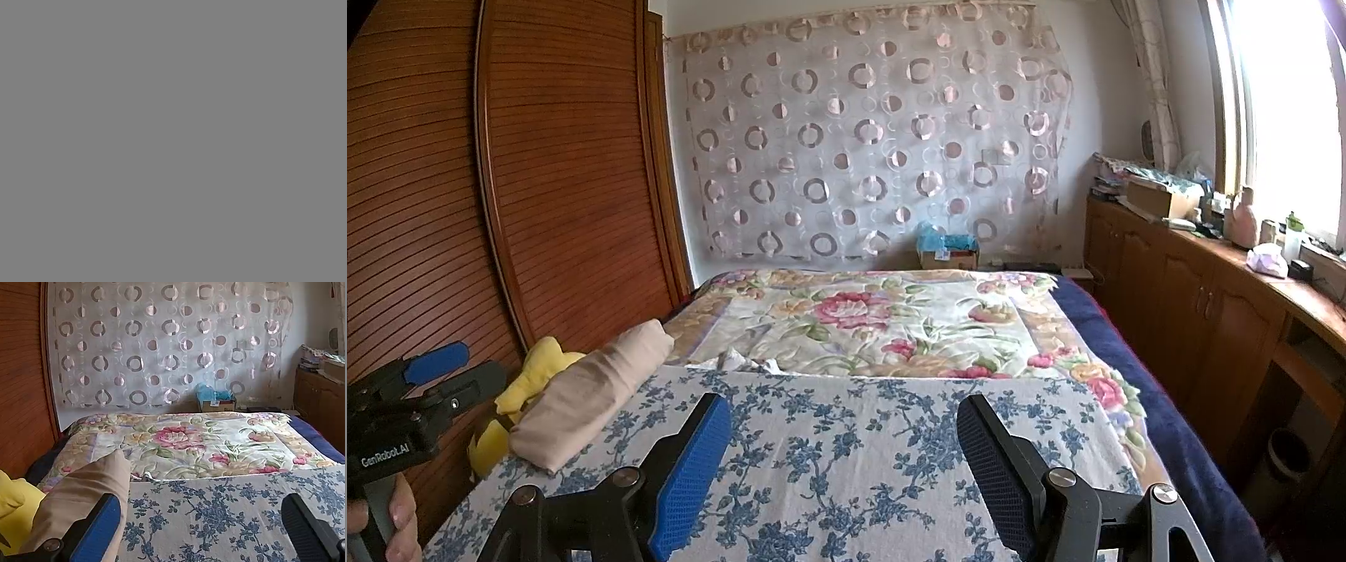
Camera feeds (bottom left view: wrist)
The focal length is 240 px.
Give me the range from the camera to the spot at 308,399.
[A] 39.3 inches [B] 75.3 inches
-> [B]
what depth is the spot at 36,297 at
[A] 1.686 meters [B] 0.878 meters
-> [B]
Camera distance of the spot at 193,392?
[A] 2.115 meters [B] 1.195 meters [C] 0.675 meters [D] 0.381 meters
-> [A]
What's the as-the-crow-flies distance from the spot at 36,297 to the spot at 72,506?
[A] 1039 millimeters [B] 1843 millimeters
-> [A]
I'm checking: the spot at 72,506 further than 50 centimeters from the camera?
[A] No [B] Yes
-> [A]
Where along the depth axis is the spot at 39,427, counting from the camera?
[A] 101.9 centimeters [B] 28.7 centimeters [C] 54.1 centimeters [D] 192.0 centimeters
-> [A]
